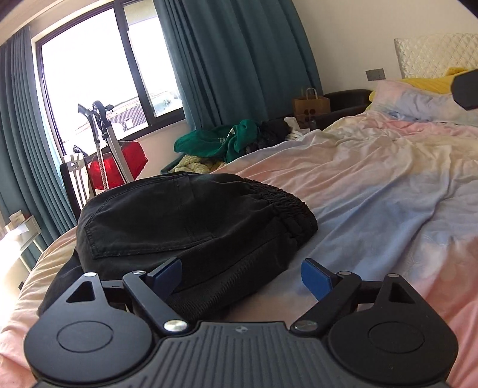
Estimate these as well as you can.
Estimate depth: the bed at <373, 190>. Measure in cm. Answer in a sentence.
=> Along the camera's viewing axis, the bed at <373, 190> is 32.1 cm out.
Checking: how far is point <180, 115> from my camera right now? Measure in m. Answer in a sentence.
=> Point <180, 115> is at a depth of 1.632 m.
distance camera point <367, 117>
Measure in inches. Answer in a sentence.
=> The estimated depth of point <367, 117> from the camera is 29.1 in.
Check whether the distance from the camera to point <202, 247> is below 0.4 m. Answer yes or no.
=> Yes.
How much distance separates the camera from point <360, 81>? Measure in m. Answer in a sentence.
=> Measured from the camera, point <360, 81> is 1.413 m away.
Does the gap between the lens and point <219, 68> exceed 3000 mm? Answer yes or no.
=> No.
